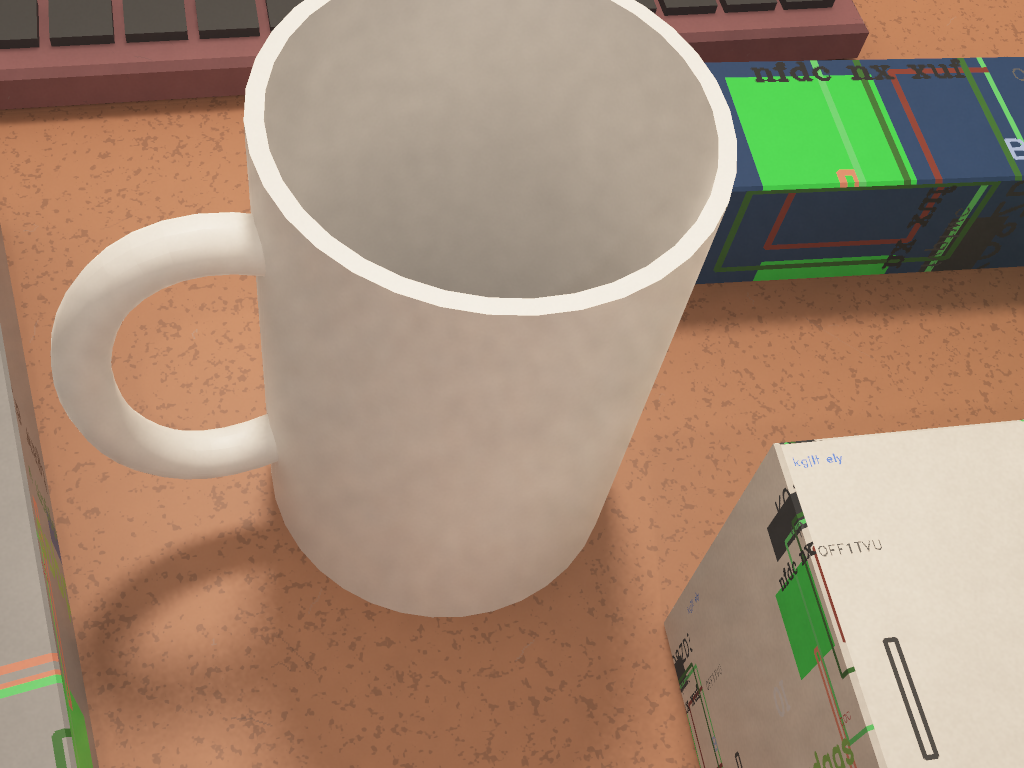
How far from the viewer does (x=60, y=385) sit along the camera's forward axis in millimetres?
209

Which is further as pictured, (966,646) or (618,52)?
(618,52)

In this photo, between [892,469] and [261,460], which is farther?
[261,460]

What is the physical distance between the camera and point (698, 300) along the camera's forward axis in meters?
0.322

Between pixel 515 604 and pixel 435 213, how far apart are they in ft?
0.286

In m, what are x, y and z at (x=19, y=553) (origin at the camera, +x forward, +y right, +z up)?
(0.222, -0.089, -0.031)

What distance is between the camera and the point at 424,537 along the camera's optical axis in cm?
23.3

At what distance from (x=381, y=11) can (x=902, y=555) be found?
0.126m

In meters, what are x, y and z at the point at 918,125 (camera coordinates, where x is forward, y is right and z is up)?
(0.312, 0.104, 0.066)

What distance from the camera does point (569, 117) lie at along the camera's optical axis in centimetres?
23.6

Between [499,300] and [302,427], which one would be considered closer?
[499,300]

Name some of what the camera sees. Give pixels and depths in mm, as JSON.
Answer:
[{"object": "mug", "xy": [455, 192], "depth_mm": 261}]

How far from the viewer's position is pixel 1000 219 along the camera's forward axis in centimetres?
32.1

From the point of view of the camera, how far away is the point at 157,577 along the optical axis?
0.859ft

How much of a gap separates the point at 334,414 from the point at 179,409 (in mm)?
90

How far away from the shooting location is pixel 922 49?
1.273 ft

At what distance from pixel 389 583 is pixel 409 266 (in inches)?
2.88

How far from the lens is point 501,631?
26.5cm
